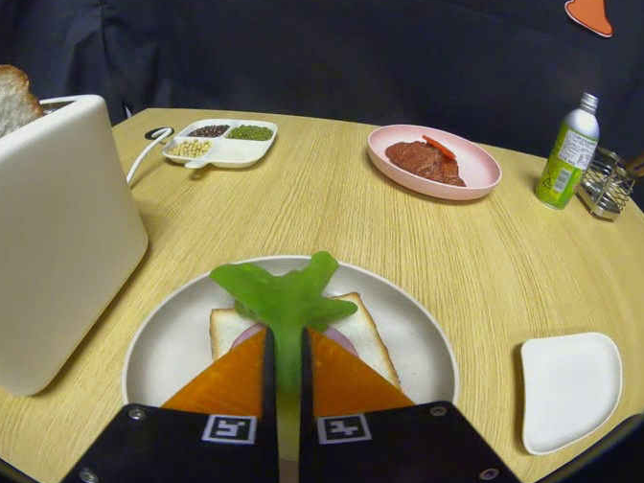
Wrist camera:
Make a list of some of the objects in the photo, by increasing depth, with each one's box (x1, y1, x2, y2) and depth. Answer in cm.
white round plate: [122, 256, 459, 406], 17.4 cm
bread slice: [210, 292, 401, 388], 18.1 cm
brown meat: [385, 142, 466, 187], 39.6 cm
pink bowl: [368, 125, 501, 200], 42.0 cm
white divided tray: [163, 119, 278, 169], 43.2 cm

